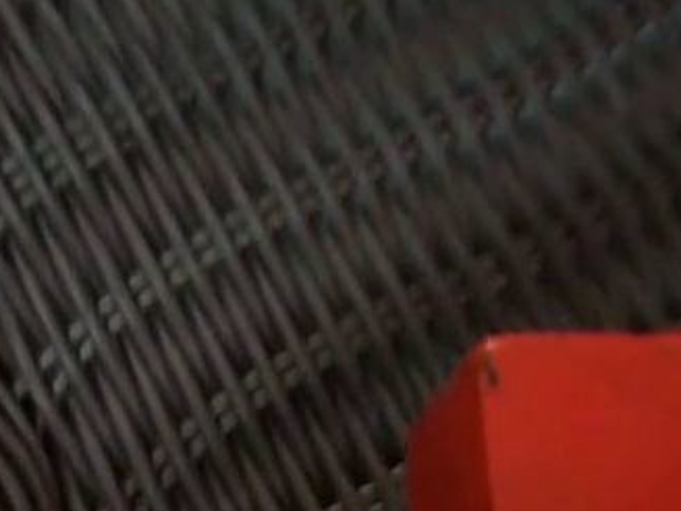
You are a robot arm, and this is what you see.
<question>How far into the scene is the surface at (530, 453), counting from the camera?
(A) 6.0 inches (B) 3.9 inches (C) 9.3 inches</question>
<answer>(B) 3.9 inches</answer>
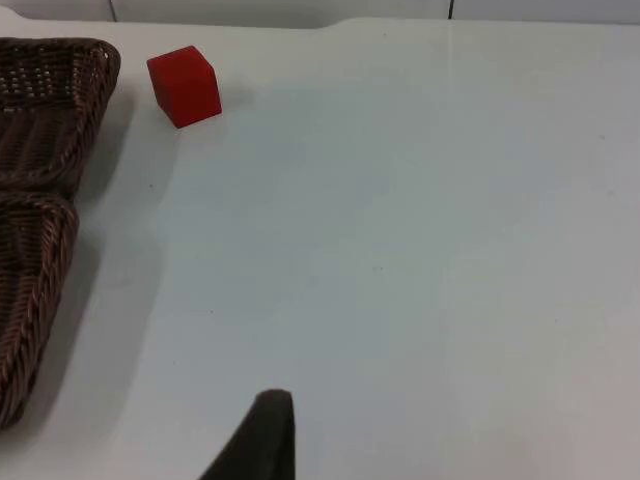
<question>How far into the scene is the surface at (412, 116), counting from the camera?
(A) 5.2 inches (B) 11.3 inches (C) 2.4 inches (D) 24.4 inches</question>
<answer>(D) 24.4 inches</answer>
